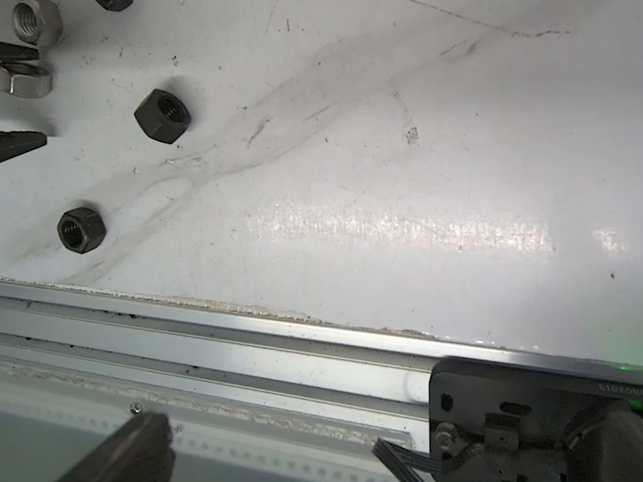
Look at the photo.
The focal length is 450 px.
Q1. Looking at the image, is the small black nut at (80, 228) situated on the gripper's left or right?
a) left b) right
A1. a) left

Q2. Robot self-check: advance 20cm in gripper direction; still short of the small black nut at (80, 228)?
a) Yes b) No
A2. b) No

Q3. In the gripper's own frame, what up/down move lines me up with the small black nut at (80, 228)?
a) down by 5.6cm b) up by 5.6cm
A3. a) down by 5.6cm

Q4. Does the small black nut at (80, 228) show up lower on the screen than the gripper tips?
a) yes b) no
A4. b) no

